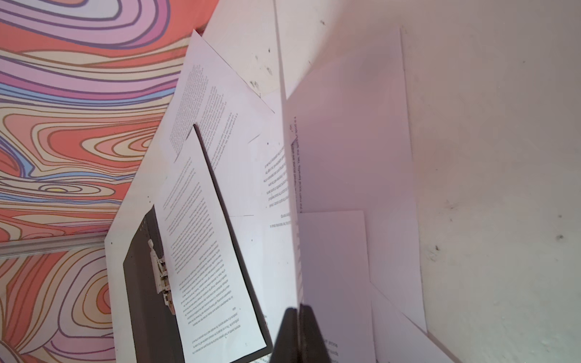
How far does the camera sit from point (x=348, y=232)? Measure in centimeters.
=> 19.5 cm
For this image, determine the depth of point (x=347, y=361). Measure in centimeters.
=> 19.3 cm
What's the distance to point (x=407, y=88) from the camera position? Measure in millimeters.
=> 167 mm
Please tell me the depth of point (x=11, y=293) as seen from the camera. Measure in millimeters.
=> 669 mm
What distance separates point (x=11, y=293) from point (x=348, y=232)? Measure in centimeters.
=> 96.1 cm
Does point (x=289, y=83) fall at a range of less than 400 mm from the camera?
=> Yes
